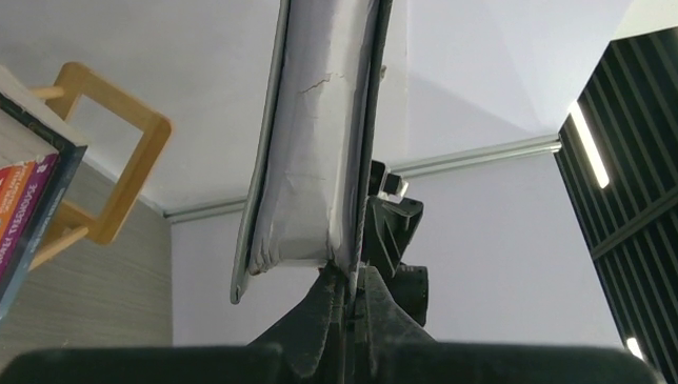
In the depth comparison of the surface at (673, 73) and the surface at (219, 180), the closer one is the surface at (219, 180).
Between the surface at (657, 155) and the surface at (637, 27), the more distant from the lens is the surface at (657, 155).
From the surface at (673, 73) to the surface at (657, 155) it is 18 in.
Comparing the surface at (565, 374) with the surface at (235, 205), the object at greater depth is the surface at (235, 205).
The photo places the surface at (629, 192) at a depth of 101 in.
